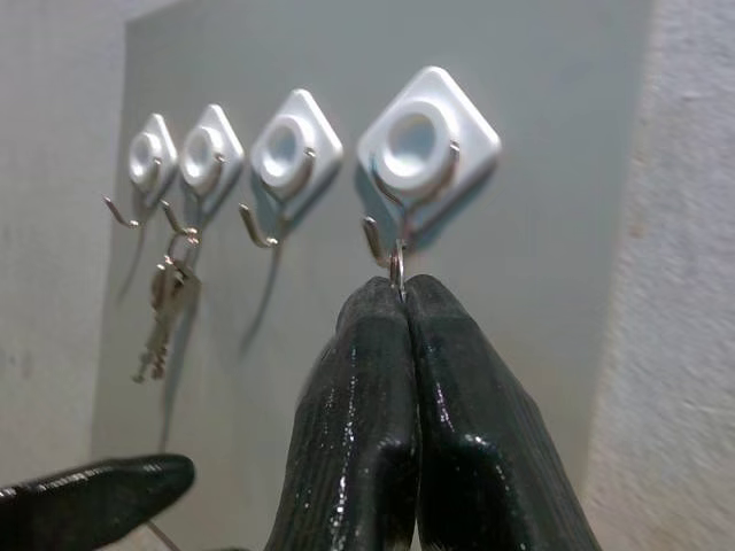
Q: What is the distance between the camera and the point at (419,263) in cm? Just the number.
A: 14.8
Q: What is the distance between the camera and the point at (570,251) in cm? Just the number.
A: 12.1
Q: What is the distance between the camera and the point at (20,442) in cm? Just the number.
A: 41.3
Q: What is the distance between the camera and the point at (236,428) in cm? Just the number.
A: 20.8
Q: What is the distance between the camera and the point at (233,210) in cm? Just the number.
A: 21.2
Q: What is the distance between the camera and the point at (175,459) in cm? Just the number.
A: 19.1
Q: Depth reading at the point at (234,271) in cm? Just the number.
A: 21.1
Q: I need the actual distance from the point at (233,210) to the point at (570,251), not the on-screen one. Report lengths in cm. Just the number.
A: 14.7
